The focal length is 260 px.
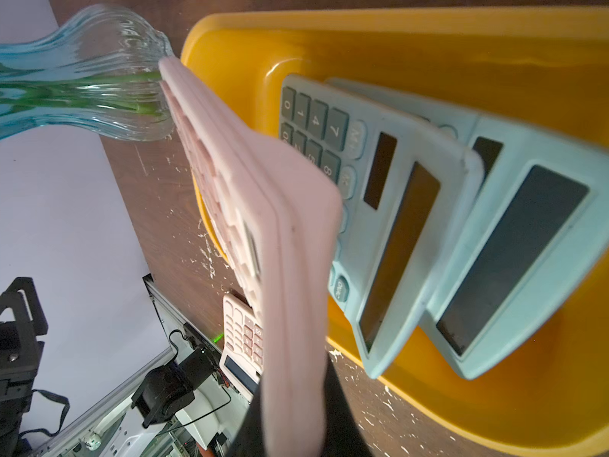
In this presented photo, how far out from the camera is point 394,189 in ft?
0.358

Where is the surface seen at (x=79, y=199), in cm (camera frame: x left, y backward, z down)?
(49.8, -54.4, -5.9)

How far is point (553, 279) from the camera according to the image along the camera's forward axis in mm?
99

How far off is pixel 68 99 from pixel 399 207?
268 mm

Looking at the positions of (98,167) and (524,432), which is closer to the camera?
(524,432)

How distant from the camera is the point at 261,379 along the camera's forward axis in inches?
2.45

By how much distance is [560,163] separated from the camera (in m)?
0.092

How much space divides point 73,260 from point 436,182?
76.2 centimetres

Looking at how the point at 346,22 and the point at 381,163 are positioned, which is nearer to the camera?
the point at 346,22

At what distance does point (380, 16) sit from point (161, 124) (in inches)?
9.93

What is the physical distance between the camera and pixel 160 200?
0.424 metres

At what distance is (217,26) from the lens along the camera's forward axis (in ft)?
0.407

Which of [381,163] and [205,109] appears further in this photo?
[381,163]

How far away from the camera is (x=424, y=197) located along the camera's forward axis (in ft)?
0.307

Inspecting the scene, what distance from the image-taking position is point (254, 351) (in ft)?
1.226

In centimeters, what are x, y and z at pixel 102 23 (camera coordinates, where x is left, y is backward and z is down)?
(16.7, -20.1, -15.8)

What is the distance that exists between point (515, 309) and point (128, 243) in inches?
30.20

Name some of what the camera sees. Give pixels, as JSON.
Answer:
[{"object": "pink calculator", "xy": [284, 244]}, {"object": "yellow storage box", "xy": [520, 52]}]
